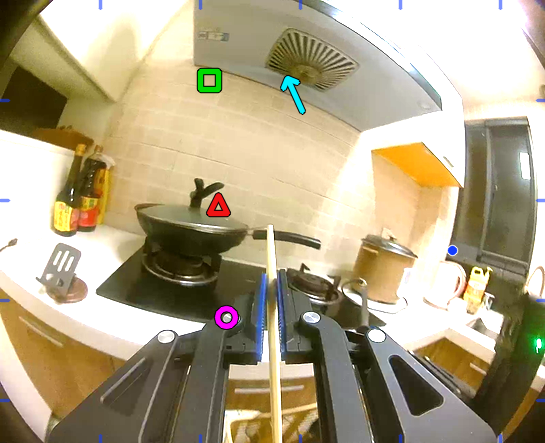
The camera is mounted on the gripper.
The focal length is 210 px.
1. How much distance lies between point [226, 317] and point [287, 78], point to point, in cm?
92.2cm
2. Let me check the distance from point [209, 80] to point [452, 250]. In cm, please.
177.4cm
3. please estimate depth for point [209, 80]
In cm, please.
70.6cm
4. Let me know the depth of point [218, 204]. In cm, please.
80.7cm
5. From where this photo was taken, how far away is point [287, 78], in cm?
72.3cm
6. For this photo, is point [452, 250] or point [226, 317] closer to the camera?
point [226, 317]
